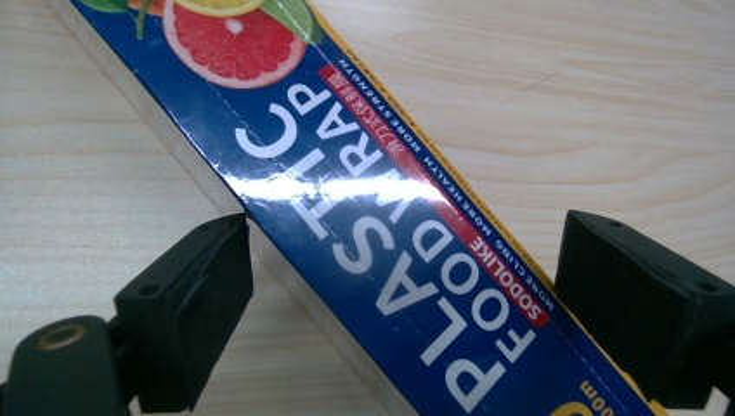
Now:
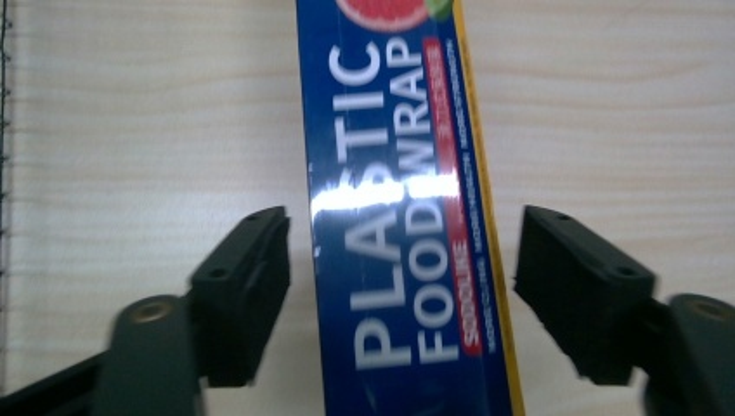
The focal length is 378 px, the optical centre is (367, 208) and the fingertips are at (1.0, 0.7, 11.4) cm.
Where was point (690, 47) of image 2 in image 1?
[583, 127]
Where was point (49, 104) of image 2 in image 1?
out of view
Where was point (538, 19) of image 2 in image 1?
[440, 87]
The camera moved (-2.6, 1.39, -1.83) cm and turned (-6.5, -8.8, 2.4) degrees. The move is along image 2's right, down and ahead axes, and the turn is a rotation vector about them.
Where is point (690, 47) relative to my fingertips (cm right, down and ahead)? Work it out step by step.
Match in image 1: (583, 127)
Lens distortion: small, but there's too little parallax to triangulate reliably
Depth by eye ~ 18.7 cm
Right of the camera ~ 16.2 cm
Down from the camera ~ -8.0 cm
From the fingertips = (right, down, depth) - fingertips = (16.2, -8.0, 18.7) - (1.0, 0.7, 11.4) = (15.2, -8.7, 7.3) cm
Between the fingers? no
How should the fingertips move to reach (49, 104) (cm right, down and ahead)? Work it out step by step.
Match in image 1: out of view, so can't triangulate
Depth by eye ~ 14.2 cm
Right of the camera ~ -12.1 cm
Down from the camera ~ -3.9 cm
From the fingertips = (right, down, depth) - fingertips = (-12.1, -3.9, 14.2) - (1.0, 0.7, 11.4) = (-13.1, -4.6, 2.8) cm
Between the fingers? no
